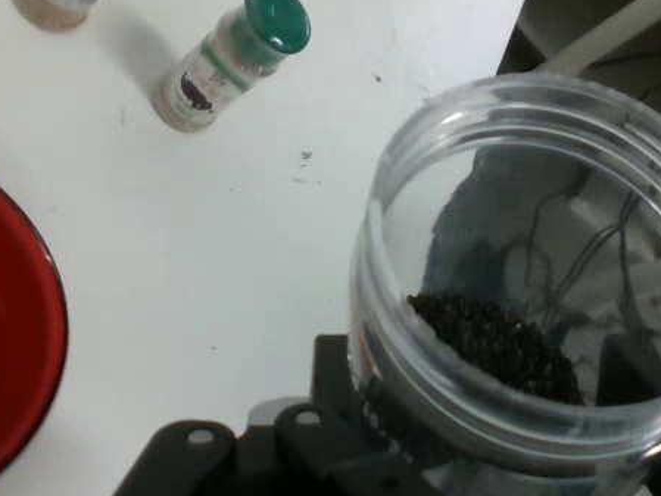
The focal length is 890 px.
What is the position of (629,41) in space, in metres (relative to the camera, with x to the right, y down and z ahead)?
(0.445, -0.307, 1.342)

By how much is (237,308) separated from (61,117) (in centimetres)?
13.8

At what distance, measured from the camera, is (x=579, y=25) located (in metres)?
1.450

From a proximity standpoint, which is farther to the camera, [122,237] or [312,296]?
[312,296]

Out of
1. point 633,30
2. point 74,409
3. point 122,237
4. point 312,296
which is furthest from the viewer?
point 633,30

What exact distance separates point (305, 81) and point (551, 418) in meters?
0.472

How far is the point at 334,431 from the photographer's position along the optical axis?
13.9cm

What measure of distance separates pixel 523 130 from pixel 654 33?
1.278m

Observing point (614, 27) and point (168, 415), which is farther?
point (614, 27)

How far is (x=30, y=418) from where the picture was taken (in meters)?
0.350

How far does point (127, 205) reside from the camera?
0.476 m

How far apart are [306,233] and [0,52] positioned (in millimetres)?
195

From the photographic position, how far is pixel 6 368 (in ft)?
1.208

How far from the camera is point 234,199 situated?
51.9 centimetres

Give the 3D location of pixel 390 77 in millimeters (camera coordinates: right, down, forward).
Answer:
(43, -121, 634)

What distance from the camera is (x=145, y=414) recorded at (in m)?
0.444

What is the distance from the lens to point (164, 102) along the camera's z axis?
0.499 meters

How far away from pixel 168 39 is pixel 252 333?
0.593 ft

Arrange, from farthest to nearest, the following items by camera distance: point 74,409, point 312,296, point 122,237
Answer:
1. point 312,296
2. point 122,237
3. point 74,409

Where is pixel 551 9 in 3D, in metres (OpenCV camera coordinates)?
(0.346, -0.374, 1.415)

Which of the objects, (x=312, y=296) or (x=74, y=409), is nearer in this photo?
(x=74, y=409)

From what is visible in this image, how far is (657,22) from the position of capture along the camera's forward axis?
4.282 ft

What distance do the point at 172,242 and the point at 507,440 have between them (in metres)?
0.367
